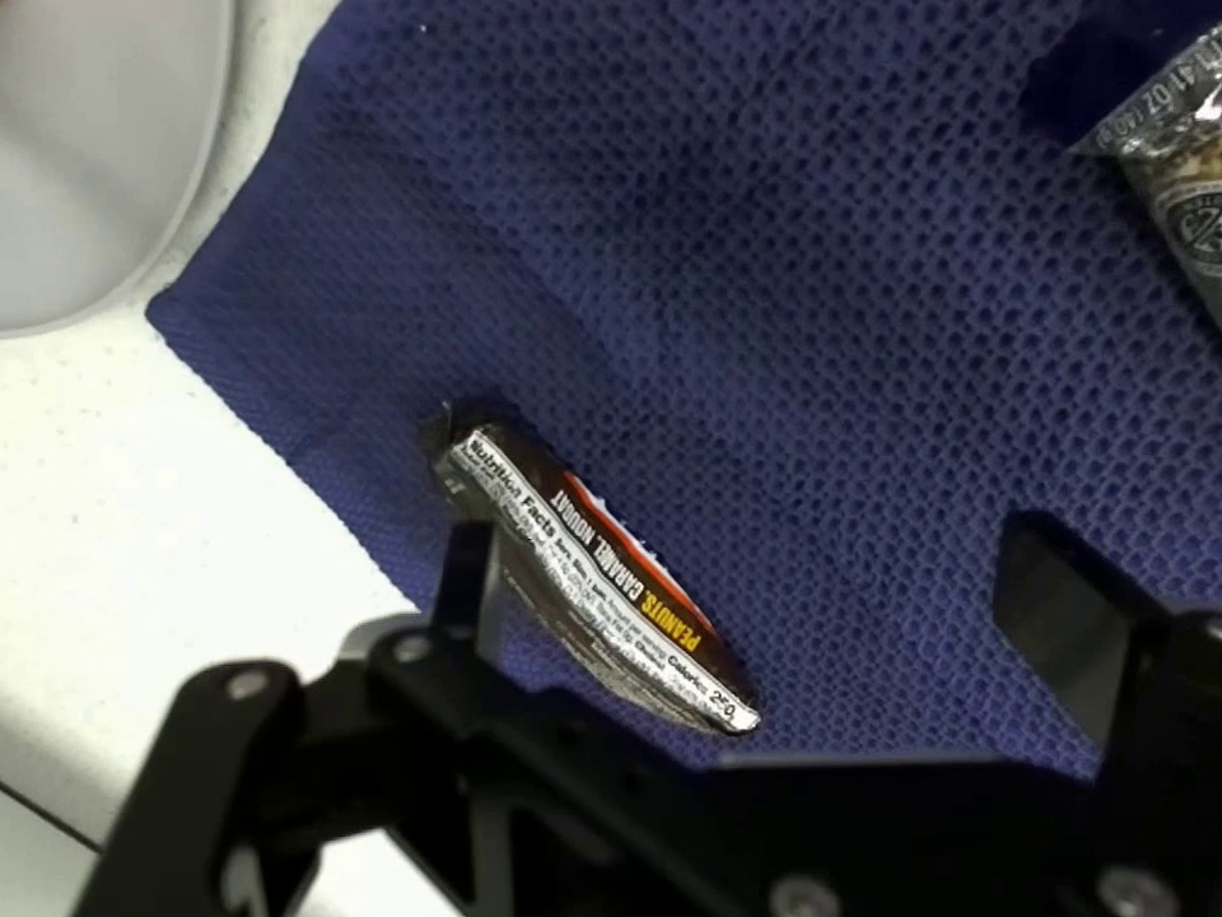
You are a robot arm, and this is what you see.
Now determine: the brown-wrapped snack bar at (607, 600) or the navy cloth at (703, 220), which is farther from the camera?
The brown-wrapped snack bar
How wide is the brown-wrapped snack bar at (607, 600) where the fingers would close on it? No need to be exact.
3 cm
How long is the brown-wrapped snack bar at (607, 600) physically? No need to be exact.
12 cm
